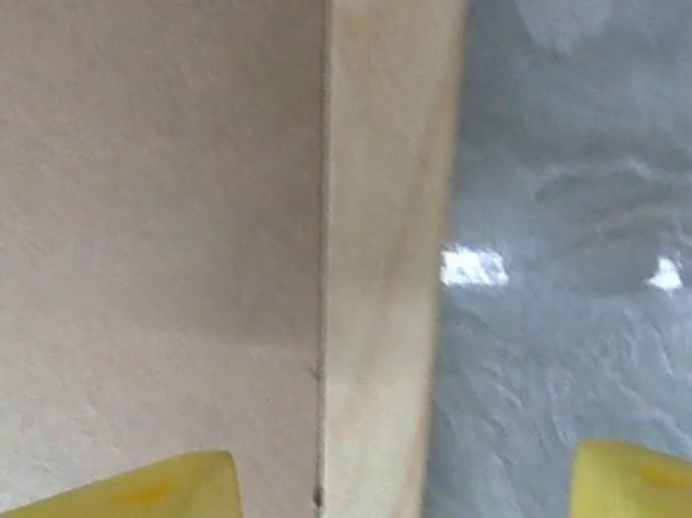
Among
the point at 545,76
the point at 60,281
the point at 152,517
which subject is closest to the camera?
the point at 152,517

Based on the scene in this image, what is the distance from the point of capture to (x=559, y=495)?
0.133m

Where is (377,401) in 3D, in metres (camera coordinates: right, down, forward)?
(0.005, 0.021, 0.120)

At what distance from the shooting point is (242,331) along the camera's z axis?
5.00 inches

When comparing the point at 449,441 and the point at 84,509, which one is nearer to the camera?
the point at 84,509

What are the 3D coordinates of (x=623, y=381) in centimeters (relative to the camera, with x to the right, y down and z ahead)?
(4.3, 1.9, 12.1)

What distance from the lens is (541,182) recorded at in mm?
107

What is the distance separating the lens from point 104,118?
0.110 metres

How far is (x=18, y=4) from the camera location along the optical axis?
10.3 centimetres

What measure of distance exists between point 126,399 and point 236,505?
0.045 metres

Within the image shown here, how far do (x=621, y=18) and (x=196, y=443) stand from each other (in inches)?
3.82

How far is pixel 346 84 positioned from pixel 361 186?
15 millimetres

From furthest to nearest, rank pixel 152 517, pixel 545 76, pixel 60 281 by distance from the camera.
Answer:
pixel 60 281, pixel 545 76, pixel 152 517

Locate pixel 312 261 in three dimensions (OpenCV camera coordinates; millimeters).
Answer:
(-5, 0, 119)

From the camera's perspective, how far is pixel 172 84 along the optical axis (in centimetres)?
10.5

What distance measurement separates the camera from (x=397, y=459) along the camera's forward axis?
12.5 centimetres

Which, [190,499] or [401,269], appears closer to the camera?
[190,499]

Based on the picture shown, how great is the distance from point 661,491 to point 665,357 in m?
0.044

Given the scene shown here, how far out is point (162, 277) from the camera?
0.124m

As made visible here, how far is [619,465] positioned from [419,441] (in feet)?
0.145

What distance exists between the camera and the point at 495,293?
116 millimetres

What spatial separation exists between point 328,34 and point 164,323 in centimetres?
5.8

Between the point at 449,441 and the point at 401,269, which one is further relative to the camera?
the point at 449,441
